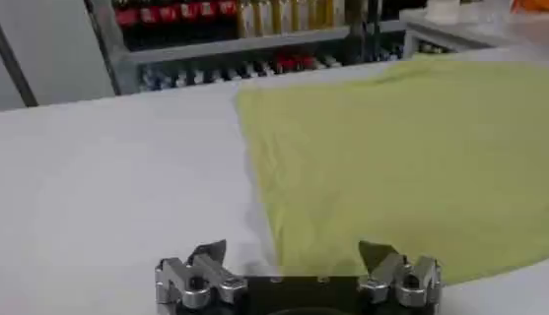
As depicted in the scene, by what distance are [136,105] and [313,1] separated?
3.188 feet

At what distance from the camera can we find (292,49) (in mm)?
1476

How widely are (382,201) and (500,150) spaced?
16.5 cm

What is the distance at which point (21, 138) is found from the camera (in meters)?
0.482

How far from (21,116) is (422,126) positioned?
0.645 metres

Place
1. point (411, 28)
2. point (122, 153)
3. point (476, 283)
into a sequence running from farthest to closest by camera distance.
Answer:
point (411, 28) > point (122, 153) > point (476, 283)

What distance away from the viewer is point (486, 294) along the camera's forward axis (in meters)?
0.207

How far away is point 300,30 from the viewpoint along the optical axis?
131.3 cm

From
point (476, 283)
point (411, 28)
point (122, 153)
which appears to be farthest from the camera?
point (411, 28)

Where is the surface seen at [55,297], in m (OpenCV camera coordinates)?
(-0.158, 0.102, 0.230)

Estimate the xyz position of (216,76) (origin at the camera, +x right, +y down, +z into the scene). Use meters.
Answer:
(-0.248, -0.345, 1.395)

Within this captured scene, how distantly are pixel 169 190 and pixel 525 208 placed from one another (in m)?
0.327

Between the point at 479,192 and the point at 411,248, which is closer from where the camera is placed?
the point at 411,248

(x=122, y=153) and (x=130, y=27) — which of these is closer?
(x=122, y=153)

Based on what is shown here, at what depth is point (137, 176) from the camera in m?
0.364

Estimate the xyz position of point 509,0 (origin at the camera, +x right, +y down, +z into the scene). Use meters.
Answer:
(0.635, -0.425, 0.888)

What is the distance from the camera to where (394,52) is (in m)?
1.451

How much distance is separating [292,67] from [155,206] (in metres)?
1.161

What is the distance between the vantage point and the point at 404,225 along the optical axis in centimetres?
26.5

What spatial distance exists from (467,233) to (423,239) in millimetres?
36

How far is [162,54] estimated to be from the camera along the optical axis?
1.228 m

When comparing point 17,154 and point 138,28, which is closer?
point 17,154

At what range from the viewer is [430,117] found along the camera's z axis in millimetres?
435
